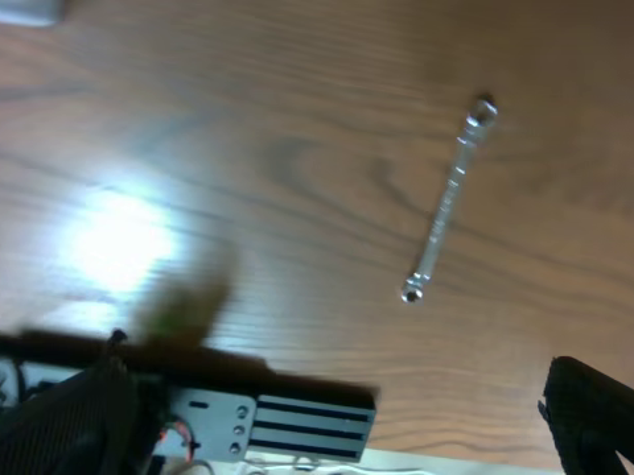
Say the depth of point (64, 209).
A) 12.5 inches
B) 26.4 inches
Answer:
A)
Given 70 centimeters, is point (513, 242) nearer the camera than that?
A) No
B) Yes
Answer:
B)
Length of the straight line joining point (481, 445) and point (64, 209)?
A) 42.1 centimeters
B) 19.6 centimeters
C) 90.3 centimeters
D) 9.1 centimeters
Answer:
A)
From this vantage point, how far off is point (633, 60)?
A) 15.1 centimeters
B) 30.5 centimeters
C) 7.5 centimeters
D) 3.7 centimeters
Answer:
B)
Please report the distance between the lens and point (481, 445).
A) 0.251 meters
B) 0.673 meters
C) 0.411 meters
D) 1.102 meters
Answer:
C)
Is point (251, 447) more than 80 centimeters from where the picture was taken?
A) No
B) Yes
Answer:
A)
